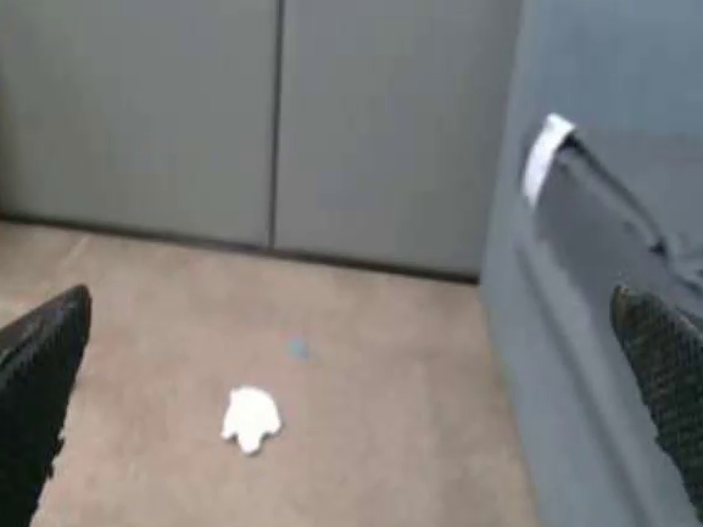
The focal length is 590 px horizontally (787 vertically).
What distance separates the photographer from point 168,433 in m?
0.719

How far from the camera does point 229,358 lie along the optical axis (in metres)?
0.860

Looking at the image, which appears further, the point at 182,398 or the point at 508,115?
the point at 508,115

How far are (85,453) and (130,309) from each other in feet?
0.937

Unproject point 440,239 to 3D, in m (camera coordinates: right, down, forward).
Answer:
(0.161, -0.033, 1.127)

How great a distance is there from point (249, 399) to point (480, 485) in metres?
0.306

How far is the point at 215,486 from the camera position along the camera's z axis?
65.8cm

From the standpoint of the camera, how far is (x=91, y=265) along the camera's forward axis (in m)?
1.045

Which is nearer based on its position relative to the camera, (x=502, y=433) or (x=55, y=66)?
(x=502, y=433)

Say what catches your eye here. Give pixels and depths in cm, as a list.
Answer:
- white tissue (251, 420): 75.4 cm

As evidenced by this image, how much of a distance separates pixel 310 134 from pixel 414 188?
203 mm

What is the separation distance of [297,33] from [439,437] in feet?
1.852

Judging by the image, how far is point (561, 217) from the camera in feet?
2.186

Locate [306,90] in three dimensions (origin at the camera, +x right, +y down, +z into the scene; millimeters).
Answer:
(-82, -227, 1054)

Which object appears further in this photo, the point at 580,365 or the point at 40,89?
the point at 40,89

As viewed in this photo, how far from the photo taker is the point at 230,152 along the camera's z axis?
110.1cm

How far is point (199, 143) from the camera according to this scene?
1.099 m

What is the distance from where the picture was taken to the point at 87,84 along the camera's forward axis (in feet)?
3.525
